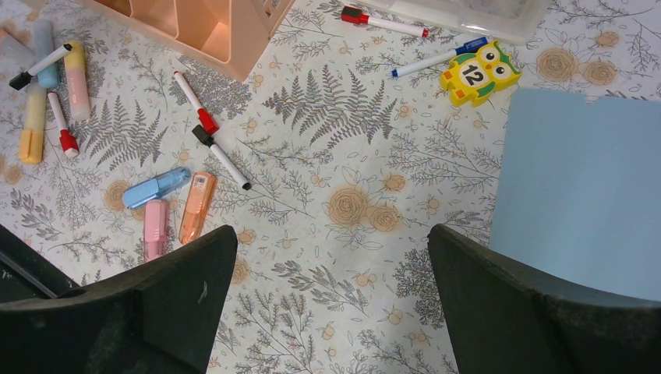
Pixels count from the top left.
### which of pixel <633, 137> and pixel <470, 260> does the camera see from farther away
Pixel <633, 137>.

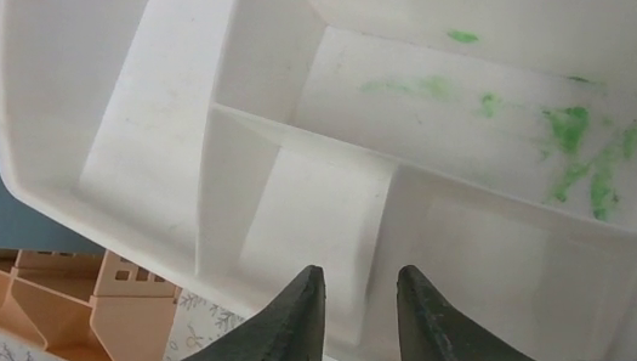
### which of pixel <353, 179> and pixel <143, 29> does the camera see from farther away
Pixel <143, 29>.

